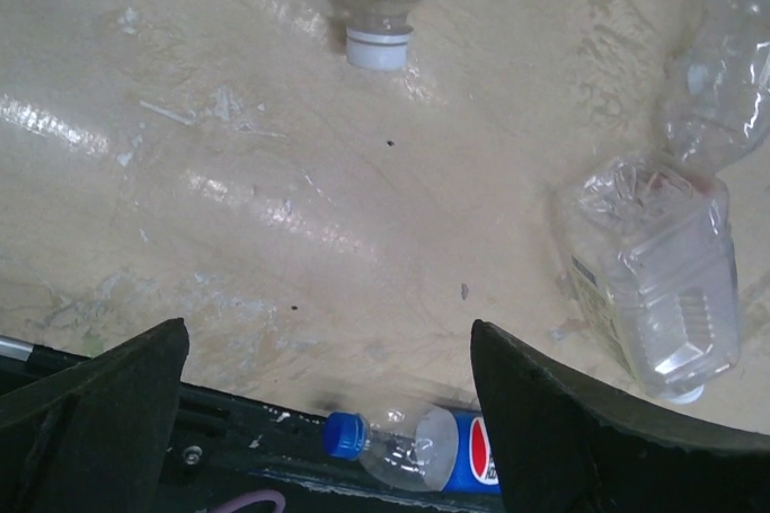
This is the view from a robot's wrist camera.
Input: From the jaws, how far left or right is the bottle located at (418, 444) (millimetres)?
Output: right 56 millimetres
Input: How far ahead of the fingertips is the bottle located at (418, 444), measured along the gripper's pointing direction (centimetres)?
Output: 5.2 centimetres
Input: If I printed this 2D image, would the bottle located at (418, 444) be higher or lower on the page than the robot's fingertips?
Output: lower
